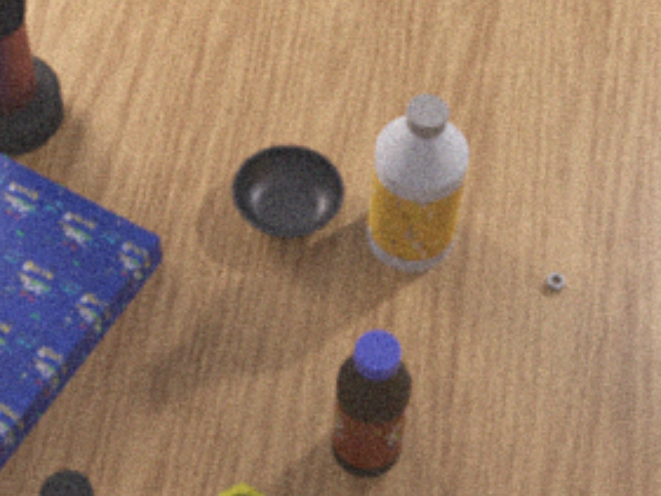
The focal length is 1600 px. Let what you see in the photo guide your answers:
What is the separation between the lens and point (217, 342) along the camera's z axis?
3.937 ft

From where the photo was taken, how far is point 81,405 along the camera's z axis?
1167 millimetres

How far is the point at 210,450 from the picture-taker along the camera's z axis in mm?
1151

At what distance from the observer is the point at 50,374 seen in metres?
1.142

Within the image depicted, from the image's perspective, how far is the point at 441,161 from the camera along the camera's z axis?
1.144 metres

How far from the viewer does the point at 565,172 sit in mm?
1299
